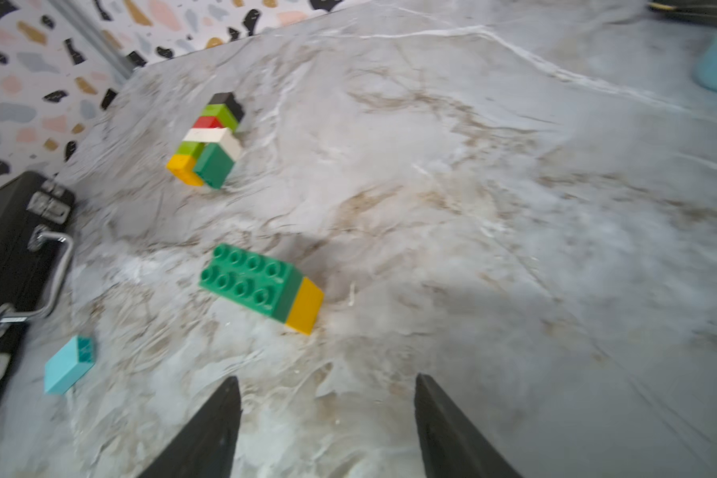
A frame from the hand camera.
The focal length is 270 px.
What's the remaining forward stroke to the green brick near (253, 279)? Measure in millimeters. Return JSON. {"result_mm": 75}
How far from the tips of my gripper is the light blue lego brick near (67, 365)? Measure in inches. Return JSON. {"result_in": 11.7}
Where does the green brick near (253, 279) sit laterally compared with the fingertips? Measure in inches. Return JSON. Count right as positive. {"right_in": -1.9}
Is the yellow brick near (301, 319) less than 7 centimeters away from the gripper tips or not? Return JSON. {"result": false}
